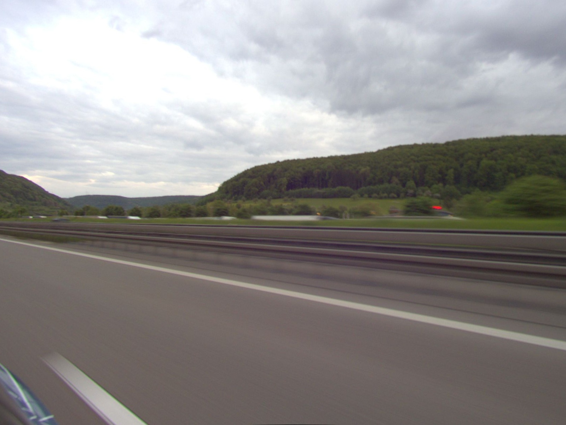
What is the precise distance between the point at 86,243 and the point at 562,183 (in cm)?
5126

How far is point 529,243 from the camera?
5.29 metres

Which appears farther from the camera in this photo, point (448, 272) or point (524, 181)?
point (524, 181)

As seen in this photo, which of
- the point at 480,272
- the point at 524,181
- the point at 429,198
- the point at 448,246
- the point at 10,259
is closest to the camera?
the point at 480,272

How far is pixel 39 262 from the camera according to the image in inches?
463

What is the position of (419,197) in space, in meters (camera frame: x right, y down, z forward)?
(29.72, -3.09, 75.55)

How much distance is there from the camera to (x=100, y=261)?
39.2 feet

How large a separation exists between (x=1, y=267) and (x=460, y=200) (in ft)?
261

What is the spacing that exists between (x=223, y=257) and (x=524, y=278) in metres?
9.17

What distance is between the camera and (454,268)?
5.85 m

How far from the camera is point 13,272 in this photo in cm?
971

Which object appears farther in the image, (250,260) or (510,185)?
(510,185)

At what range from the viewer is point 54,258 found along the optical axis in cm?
1284

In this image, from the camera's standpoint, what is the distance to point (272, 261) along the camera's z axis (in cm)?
1114

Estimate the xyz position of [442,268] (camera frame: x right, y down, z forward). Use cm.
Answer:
(275, 94, 595)

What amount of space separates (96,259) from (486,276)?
11.9m

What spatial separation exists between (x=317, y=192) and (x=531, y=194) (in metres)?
26.6

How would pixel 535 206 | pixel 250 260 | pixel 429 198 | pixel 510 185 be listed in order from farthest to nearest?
pixel 429 198 > pixel 510 185 > pixel 535 206 > pixel 250 260

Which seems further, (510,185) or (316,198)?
(510,185)

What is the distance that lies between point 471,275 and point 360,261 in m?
2.08

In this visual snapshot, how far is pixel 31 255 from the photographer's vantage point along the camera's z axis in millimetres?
14180

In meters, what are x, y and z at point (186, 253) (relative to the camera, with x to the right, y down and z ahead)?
(-3.39, 1.41, 12.66)

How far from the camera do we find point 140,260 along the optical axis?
11.8m
